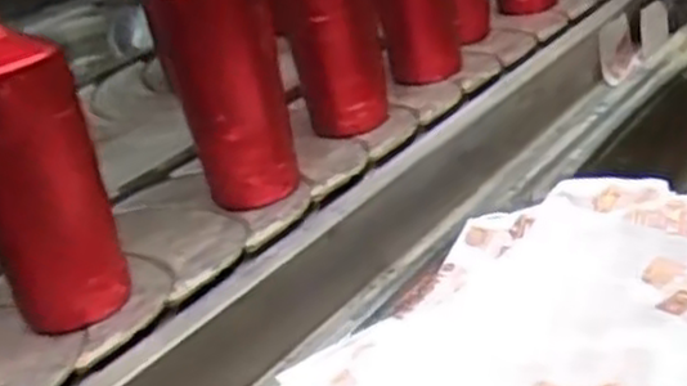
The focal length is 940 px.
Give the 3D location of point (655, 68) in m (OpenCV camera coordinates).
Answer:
(0.328, -0.131, 0.974)

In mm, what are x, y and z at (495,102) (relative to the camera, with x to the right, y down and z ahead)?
(139, -83, 856)

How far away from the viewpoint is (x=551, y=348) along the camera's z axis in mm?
552

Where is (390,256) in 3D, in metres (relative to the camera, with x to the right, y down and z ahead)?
(0.039, 0.052, 0.774)

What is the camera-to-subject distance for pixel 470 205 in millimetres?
836

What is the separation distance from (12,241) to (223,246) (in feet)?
0.493

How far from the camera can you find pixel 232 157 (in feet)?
2.473

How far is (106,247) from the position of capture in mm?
659

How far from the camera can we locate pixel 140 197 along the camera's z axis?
2.703 ft

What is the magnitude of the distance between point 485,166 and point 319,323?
240 mm

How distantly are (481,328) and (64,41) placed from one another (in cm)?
120.1

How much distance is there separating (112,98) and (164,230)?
1.199 feet

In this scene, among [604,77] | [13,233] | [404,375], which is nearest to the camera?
[404,375]

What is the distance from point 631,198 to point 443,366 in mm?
200

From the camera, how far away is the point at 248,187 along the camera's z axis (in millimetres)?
766

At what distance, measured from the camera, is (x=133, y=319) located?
24.97 inches

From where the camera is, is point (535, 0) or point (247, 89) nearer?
point (247, 89)

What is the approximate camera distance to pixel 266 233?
0.721 metres

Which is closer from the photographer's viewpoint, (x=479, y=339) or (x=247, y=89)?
(x=479, y=339)

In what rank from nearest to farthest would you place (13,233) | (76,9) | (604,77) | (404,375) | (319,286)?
(404,375) → (13,233) → (319,286) → (604,77) → (76,9)

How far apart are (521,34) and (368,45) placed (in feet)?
0.815

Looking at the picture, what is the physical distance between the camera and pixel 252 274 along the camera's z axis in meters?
0.647

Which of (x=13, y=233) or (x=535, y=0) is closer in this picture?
(x=13, y=233)
